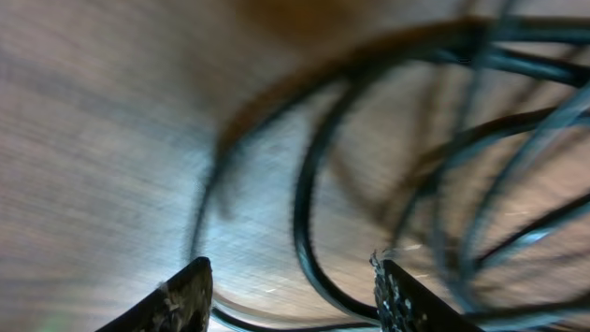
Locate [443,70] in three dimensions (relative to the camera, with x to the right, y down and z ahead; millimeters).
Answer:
(40, -26, 82)

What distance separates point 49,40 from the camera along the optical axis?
7.6 centimetres

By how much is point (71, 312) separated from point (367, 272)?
0.14 meters

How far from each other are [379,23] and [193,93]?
0.05 meters

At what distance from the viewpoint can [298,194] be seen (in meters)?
0.11

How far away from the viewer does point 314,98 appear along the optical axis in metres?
0.09

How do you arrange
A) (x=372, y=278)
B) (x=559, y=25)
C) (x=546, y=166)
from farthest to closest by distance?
(x=372, y=278)
(x=546, y=166)
(x=559, y=25)

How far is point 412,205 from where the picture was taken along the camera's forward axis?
11.1 cm

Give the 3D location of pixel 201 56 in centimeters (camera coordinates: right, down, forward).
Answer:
(-2.4, -2.8, 7.9)

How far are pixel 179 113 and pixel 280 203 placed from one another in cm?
4.5

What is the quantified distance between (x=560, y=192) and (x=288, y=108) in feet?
0.34

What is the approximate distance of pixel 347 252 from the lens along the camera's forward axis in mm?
124

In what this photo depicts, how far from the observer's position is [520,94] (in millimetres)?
86

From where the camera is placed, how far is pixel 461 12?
0.07 m

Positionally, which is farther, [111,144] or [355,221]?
[355,221]

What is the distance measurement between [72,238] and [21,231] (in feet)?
0.06

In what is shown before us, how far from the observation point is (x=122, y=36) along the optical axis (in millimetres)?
75

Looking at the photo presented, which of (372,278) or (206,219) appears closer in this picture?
(206,219)

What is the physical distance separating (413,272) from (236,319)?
9.0 cm

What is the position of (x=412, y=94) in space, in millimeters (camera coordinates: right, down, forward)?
(33, -20, 85)

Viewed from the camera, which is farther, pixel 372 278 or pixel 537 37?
pixel 372 278

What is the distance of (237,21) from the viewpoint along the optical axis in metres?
0.07

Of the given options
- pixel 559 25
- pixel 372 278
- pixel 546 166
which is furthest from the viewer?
pixel 372 278
